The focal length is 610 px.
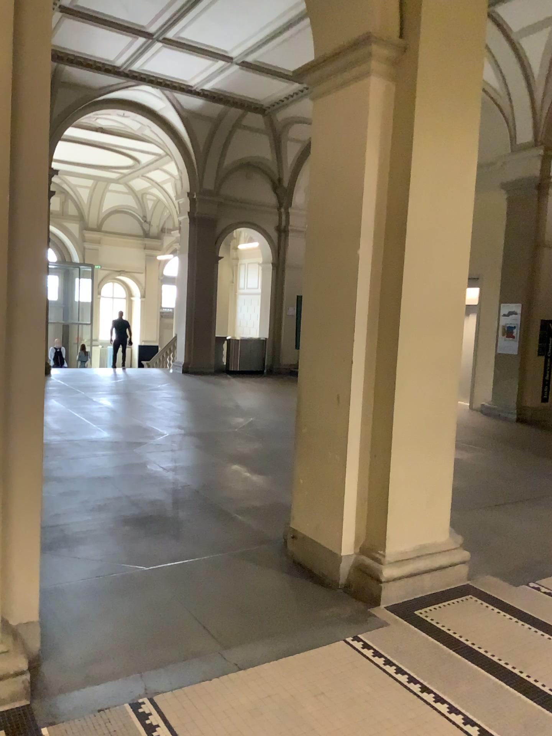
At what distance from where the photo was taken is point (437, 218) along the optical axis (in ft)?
11.9

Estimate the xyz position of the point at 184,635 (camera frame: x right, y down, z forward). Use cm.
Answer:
(-46, 139, 308)

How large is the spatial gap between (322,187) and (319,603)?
252 cm

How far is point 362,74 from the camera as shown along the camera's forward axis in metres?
3.59

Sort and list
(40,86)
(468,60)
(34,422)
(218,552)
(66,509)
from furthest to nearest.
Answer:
1. (66,509)
2. (218,552)
3. (468,60)
4. (34,422)
5. (40,86)

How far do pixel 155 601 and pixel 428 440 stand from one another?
185cm

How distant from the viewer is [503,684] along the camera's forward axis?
2.77 metres

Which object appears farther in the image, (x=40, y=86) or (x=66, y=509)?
(x=66, y=509)

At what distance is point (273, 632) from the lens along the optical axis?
3.13 metres

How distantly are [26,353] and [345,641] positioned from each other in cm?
208

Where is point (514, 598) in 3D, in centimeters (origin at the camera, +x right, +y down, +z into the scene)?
(143, 142, 365)

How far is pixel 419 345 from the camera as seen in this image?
11.9 ft

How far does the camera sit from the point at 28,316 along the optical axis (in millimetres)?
2658

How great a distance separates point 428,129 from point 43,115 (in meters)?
2.14

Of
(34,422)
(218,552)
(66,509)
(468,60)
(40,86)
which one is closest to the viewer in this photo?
(40,86)

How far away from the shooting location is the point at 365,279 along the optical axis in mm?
3686

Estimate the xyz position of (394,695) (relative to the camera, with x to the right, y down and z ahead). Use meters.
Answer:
(0.52, 1.46, 2.65)

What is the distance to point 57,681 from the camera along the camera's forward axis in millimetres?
2654

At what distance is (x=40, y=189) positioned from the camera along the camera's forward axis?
2.61 meters

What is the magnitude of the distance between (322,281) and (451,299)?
801 millimetres

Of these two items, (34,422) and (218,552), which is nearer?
(34,422)

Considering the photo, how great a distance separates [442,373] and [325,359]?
2.38 feet

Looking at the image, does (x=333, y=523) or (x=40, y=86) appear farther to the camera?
(x=333, y=523)
